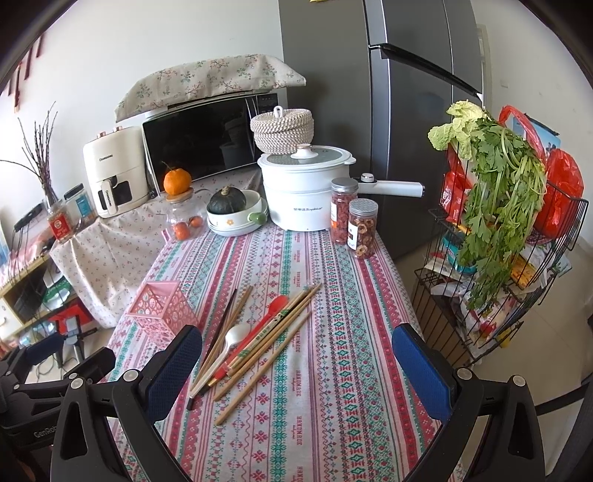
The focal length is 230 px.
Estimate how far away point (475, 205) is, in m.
0.217
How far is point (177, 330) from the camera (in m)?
0.302
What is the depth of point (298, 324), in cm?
35.9
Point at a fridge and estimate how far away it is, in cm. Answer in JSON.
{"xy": [371, 72], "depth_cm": 45.4}
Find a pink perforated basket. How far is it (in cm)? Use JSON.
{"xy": [165, 322], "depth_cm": 27.2}
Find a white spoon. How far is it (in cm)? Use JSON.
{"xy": [235, 335], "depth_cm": 33.9}
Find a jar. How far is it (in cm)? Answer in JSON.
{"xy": [363, 210], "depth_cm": 40.9}
